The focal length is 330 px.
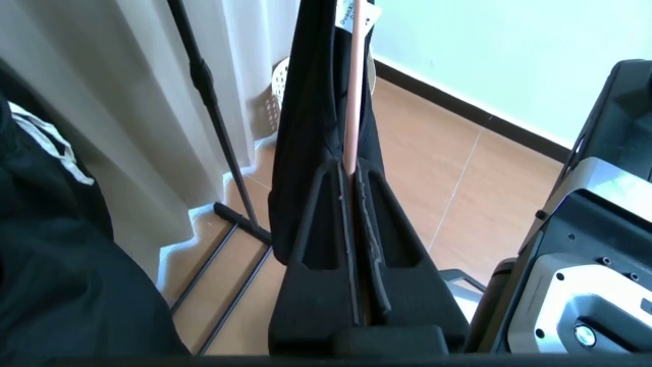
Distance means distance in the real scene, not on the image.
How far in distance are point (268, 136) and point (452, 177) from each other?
831 mm

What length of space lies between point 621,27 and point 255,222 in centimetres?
133.7

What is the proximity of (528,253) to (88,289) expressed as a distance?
0.532 m

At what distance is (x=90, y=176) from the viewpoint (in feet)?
1.554

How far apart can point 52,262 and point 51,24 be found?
43.6cm

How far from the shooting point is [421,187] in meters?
1.439

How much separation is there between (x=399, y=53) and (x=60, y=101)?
1.330m

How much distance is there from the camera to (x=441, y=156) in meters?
1.516

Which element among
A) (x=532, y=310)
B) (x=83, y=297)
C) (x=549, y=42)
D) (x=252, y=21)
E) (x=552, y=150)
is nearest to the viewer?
(x=532, y=310)

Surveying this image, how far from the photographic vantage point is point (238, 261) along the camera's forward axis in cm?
123.2

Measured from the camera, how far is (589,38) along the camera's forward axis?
3.592ft

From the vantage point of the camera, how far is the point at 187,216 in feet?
4.061

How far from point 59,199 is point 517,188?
1.561 meters

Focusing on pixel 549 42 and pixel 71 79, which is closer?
pixel 71 79

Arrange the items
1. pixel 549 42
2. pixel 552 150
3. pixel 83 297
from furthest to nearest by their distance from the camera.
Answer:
pixel 552 150 → pixel 549 42 → pixel 83 297

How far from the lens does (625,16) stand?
3.306 feet

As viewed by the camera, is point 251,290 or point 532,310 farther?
point 251,290

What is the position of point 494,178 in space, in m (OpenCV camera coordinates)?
(0.756, -0.018, 1.465)

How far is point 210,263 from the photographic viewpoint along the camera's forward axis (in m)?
1.226

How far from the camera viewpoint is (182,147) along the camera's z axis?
3.120ft

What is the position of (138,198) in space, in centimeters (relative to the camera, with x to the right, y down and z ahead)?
(-50.2, 4.1, 90.3)

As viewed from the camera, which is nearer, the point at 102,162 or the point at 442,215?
the point at 102,162

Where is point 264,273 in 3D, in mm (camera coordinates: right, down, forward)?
(-212, 328, 1208)
